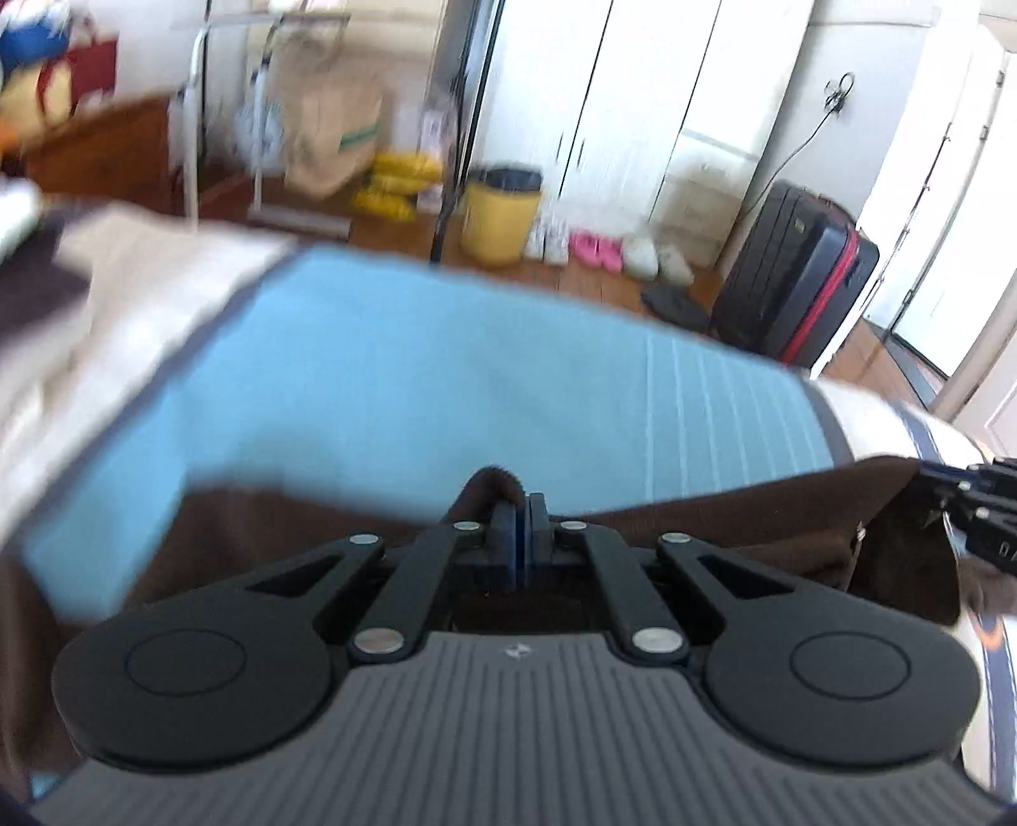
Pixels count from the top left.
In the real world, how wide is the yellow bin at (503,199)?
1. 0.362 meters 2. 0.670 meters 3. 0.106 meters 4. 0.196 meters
4.
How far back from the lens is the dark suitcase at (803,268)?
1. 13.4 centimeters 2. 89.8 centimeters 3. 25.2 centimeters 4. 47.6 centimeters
2.
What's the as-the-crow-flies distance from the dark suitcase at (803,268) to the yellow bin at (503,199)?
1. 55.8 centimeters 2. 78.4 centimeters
2.
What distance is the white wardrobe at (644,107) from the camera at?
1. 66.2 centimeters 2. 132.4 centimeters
2.
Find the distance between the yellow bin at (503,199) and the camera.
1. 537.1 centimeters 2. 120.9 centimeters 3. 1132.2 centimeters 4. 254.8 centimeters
2.
